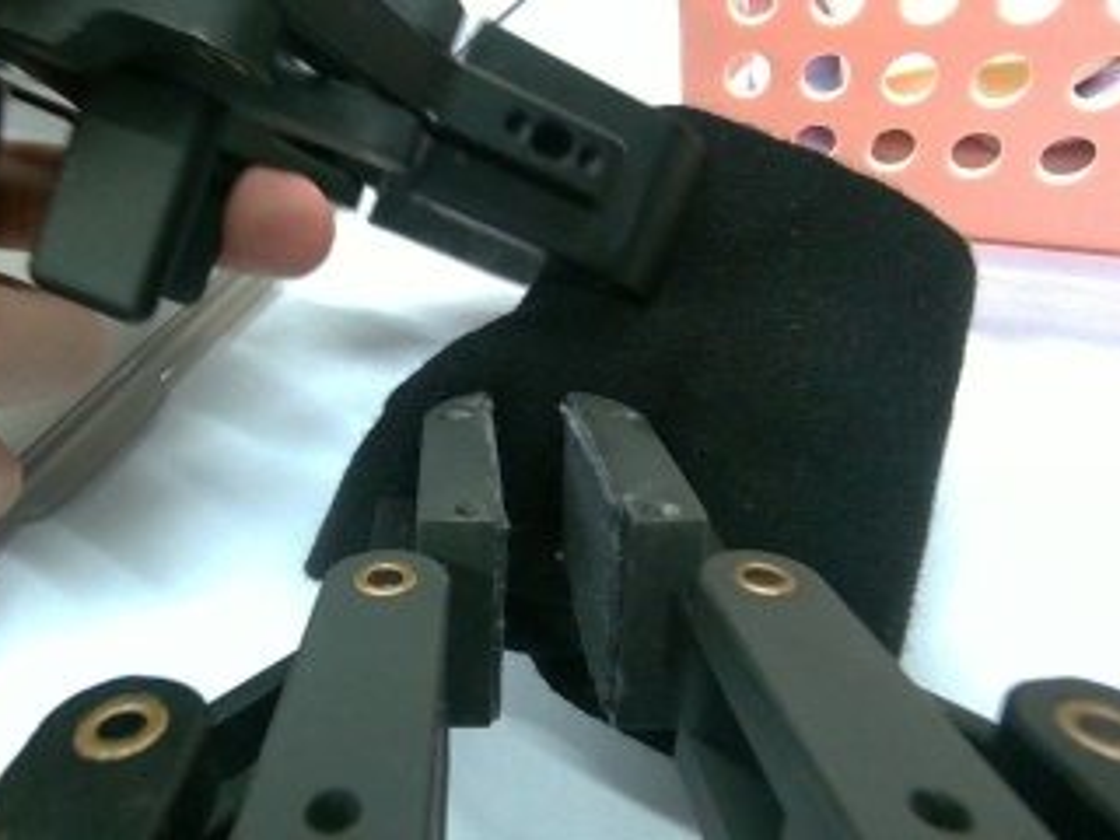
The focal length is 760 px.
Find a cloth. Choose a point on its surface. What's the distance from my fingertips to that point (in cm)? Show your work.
Where the fingertips would meet: pixel (527, 464), depth: about 11.2 cm
Cloth: pixel (813, 351), depth: about 9.5 cm
Ahead = object depth - fingertip depth = 9.5 - 11.2 = -1.7 cm
Right of the fingertips: about 3.4 cm
Down from the fingertips: about -1.5 cm
Distance = sqrt(ahead^2 + right^2 + down^2) = sqrt((-1.7)^2 + 3.4^2 + (-1.5)^2) = 4.1 cm
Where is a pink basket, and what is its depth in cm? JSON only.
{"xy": [950, 106], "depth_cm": 14.4}
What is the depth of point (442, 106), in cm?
8.9
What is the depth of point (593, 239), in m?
0.101
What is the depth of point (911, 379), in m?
0.095
